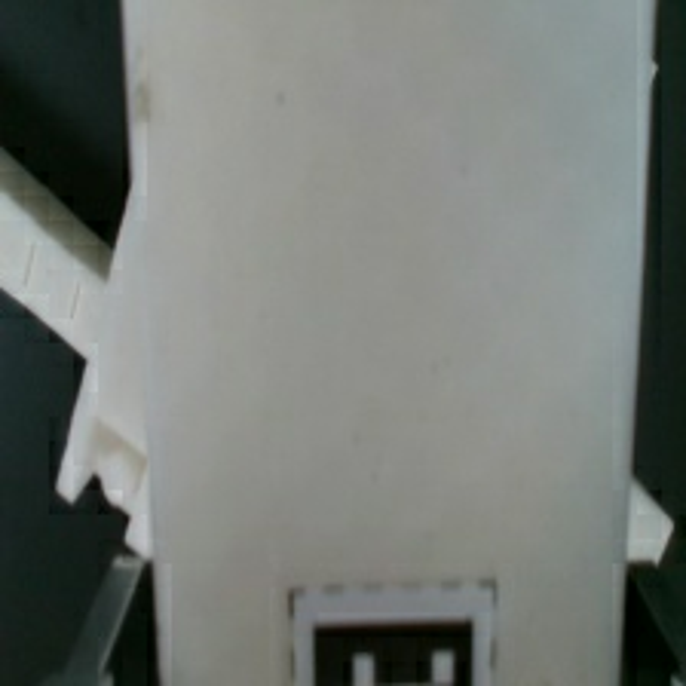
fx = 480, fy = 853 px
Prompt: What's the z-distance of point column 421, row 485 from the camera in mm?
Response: Approximately 65 mm.

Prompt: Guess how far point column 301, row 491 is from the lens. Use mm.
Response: Approximately 65 mm.

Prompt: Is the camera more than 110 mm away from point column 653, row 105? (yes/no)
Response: Yes.

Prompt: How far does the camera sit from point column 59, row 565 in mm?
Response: Approximately 245 mm.

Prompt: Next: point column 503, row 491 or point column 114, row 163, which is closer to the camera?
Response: Point column 503, row 491.

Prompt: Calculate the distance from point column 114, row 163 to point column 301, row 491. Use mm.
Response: Approximately 197 mm.

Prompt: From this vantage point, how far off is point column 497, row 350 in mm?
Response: Approximately 64 mm.

